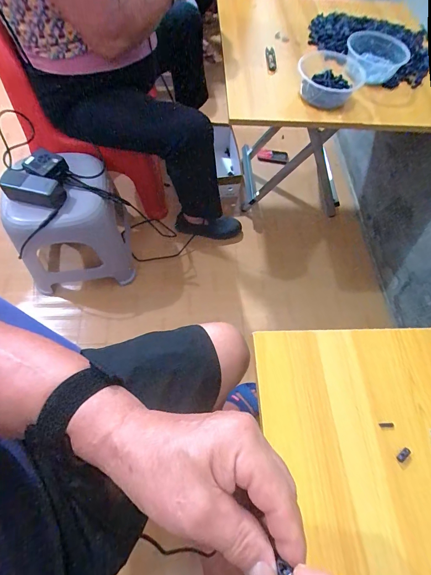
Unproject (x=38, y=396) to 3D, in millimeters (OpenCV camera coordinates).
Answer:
(-121, 74, 212)

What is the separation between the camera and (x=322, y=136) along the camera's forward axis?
920 mm

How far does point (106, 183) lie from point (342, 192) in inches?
37.79

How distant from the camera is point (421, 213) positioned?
0.923m

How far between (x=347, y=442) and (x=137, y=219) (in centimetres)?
98.3

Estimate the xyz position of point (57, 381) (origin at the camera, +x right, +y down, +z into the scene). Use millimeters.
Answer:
(-111, 66, 219)

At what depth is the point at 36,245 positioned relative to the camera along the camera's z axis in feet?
2.775

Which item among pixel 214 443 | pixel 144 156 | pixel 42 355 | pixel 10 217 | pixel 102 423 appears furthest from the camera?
pixel 144 156

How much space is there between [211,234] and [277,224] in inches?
10.05

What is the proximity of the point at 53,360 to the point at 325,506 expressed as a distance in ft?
1.114

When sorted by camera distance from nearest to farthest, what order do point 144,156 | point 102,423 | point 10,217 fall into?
point 102,423 < point 10,217 < point 144,156

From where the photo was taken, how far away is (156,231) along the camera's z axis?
44.95 inches

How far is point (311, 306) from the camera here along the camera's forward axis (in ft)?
3.465

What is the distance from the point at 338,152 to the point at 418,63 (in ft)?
1.714

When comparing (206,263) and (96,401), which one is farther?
(206,263)

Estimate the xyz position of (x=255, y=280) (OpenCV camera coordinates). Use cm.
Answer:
(14.0, -2.4, 108.6)

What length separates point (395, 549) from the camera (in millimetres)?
337

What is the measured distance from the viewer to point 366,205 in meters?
1.206

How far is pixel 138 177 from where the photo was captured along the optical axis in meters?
1.066

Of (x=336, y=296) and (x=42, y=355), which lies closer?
(x=42, y=355)

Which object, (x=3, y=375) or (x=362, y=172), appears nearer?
(x=3, y=375)

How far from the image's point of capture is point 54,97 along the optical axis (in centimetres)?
90.4

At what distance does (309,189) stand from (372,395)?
103.9 cm
